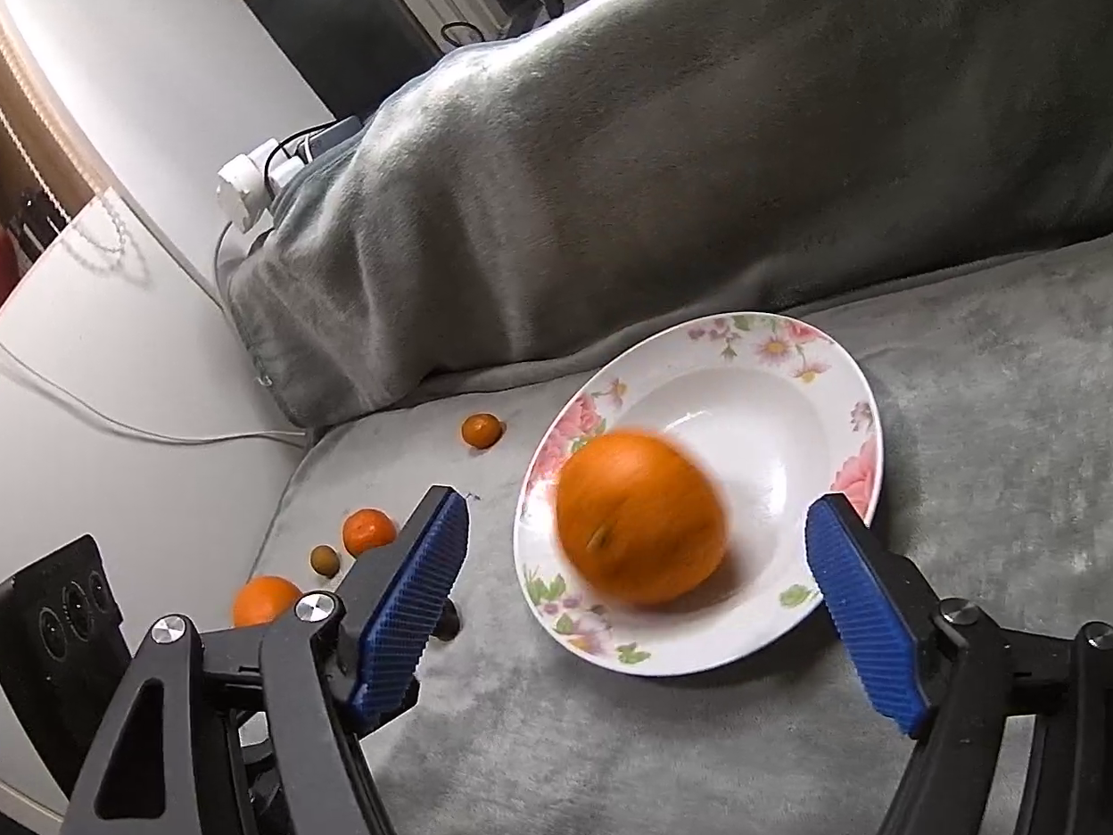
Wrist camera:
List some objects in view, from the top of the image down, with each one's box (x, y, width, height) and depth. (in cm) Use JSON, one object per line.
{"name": "white floral plate", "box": [513, 313, 370, 363], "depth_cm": 24.6}
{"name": "orange fruit", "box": [460, 413, 45, 37], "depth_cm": 36.4}
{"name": "orange fruit", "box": [555, 429, 172, 176], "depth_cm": 19.1}
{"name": "orange fruit", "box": [342, 508, 55, 50], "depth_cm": 34.2}
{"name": "orange fruit", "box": [232, 575, 70, 52], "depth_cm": 31.8}

